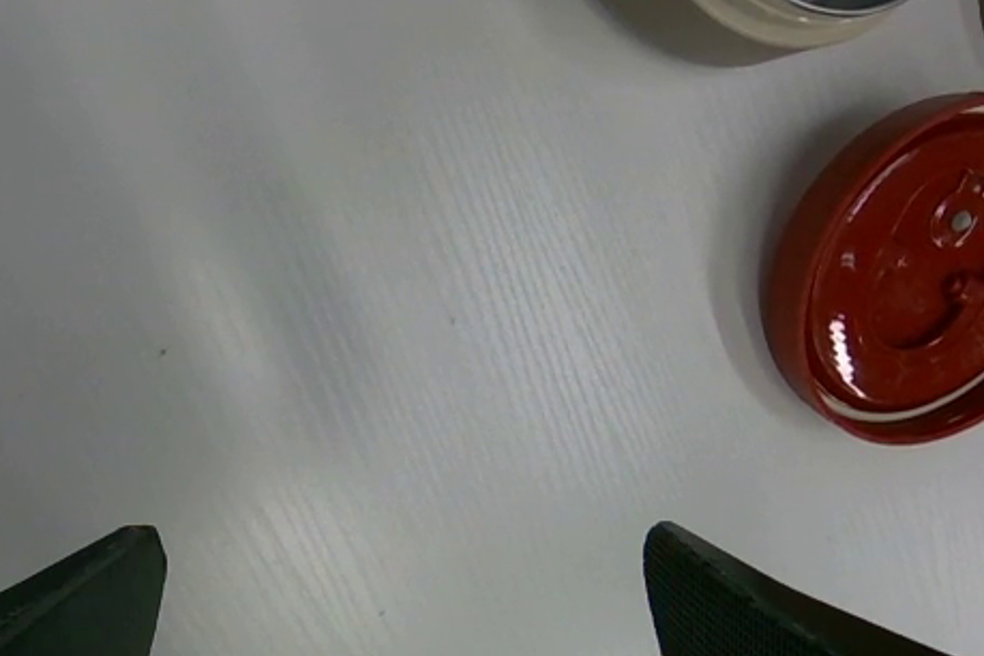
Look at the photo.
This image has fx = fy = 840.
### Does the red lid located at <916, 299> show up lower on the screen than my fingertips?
no

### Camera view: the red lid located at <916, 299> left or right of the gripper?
right

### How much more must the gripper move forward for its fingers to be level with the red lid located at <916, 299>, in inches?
approximately 5.6 in

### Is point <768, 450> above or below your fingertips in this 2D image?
above

